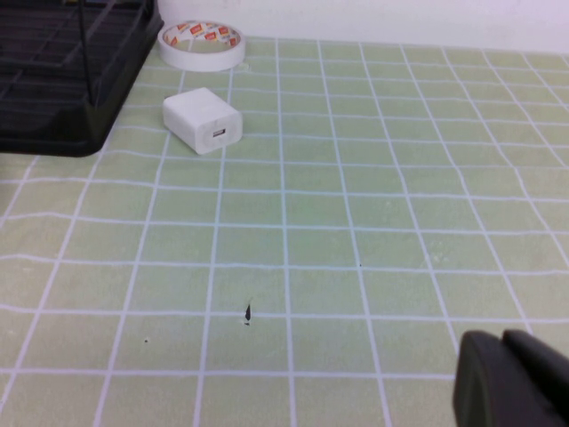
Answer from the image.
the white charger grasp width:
6.5 cm
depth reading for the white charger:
44.2 cm
